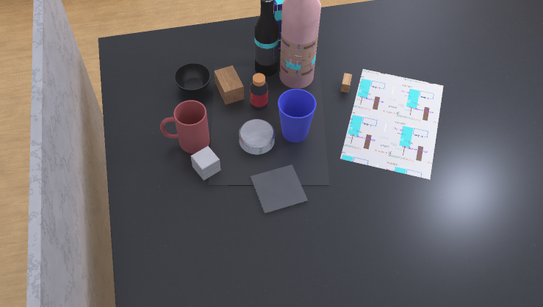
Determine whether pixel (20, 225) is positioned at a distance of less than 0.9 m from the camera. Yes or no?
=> no
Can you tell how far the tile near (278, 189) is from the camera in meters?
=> 1.31 m
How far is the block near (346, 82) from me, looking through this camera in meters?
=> 1.46 m
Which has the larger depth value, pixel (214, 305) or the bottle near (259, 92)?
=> the bottle near (259, 92)
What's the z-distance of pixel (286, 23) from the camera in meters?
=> 1.33 m
